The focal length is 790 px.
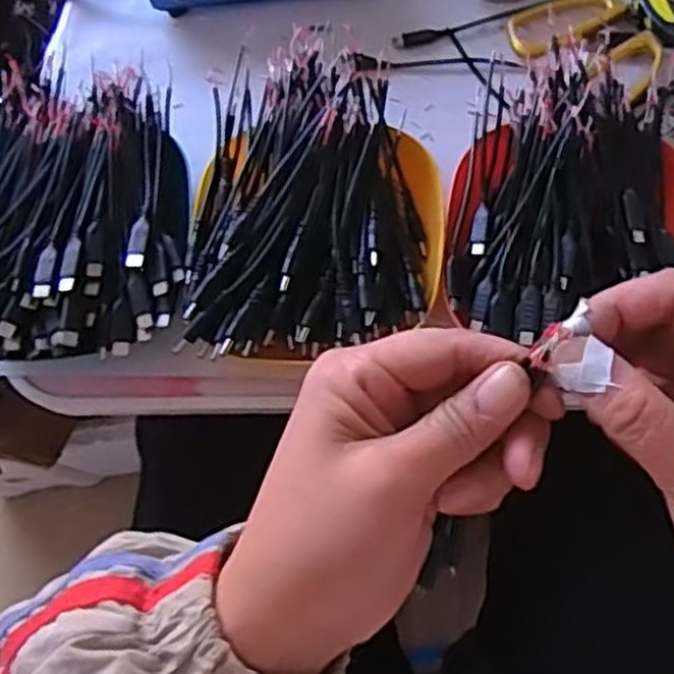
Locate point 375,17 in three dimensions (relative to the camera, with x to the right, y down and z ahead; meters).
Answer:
(0.025, -0.206, 0.490)

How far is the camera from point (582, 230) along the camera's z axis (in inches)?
15.49

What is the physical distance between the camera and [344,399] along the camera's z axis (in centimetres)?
26.7

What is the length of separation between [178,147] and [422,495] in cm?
27.7

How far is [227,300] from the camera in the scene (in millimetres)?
404

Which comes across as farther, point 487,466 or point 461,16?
point 461,16

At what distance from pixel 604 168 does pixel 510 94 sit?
0.068 meters

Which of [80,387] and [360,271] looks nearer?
[360,271]

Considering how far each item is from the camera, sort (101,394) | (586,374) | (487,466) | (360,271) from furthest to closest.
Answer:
(101,394), (360,271), (487,466), (586,374)

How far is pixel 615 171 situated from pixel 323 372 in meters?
0.221

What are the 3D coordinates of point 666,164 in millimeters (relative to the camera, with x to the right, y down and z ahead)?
(178, -93, 403)

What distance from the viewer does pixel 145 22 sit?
0.519m

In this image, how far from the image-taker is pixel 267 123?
1.426ft

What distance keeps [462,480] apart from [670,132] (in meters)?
0.275

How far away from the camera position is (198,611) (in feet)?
0.868

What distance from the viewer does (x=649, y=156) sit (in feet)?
1.328

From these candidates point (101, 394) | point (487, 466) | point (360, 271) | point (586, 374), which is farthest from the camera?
point (101, 394)

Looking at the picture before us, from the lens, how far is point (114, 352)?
0.413m

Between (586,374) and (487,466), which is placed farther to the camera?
(487,466)

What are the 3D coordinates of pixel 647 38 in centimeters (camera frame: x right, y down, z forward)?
(18.6, -17.9, 44.3)

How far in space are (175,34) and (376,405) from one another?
1.163 ft

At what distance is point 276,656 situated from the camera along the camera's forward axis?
0.263 metres

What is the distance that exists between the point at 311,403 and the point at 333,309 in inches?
5.15
